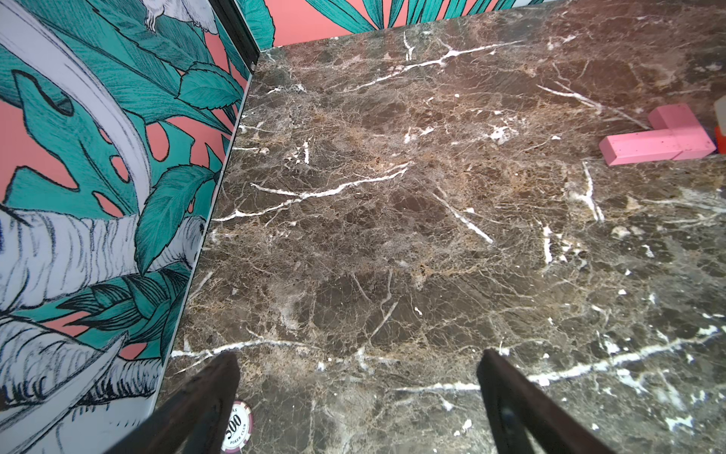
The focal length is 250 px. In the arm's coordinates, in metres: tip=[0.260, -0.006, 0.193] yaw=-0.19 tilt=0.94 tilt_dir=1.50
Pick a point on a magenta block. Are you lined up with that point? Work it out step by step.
Magenta block: pixel (651, 148)
Spot straight below the gripper: (387, 359)
Gap right in the image ≈ 0.297 m
Gap up in the image ≈ 0.187 m
Image right, in the arm's axes = (cos(yaw), sin(yaw)) = (cos(-0.19), sin(-0.19)) = (0.982, -0.189)
Image up, in the arm's axes = (-sin(yaw), cos(yaw)) = (0.189, 0.982)
Move = gap right * image right + gap up * image up = 0.297 * (0.982, -0.189) + 0.187 * (0.189, 0.982) = (0.327, 0.128) m
New position = tip + move = (0.260, -0.006) + (0.327, 0.128) = (0.587, 0.122) m
Length of the move = sqrt(0.327^2 + 0.128^2) = 0.351 m
Lined up (within 0.02 m)? 0.351 >= 0.02, so no
